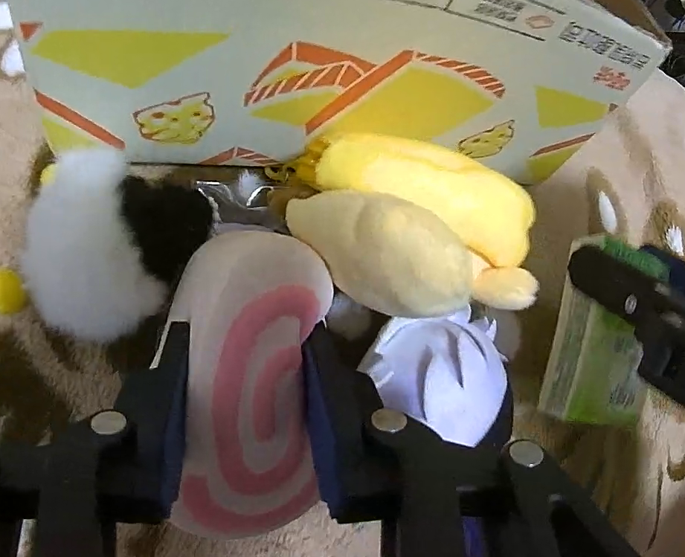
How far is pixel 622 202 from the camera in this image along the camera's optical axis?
0.869ft

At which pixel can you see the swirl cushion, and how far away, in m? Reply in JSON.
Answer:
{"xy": [246, 395], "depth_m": 0.103}

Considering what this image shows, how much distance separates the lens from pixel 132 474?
0.218 ft

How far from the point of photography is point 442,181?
0.481 ft

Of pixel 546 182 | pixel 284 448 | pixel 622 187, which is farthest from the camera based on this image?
pixel 622 187

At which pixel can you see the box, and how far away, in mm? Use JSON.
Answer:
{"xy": [291, 30], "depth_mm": 112}

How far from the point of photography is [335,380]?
99mm

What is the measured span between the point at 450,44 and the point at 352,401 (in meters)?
0.11

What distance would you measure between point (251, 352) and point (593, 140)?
0.28m

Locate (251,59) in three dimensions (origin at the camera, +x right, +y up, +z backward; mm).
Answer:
(-25, 63, -120)

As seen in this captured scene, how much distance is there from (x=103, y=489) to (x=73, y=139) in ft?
0.42

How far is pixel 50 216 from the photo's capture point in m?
0.11

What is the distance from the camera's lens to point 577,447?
19.6cm

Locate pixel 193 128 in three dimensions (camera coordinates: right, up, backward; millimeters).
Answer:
(-51, 51, -145)

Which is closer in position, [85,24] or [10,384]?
[85,24]

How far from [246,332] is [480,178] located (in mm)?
95

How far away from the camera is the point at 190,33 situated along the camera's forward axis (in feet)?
0.34

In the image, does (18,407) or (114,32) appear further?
(18,407)

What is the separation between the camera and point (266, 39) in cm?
11.4
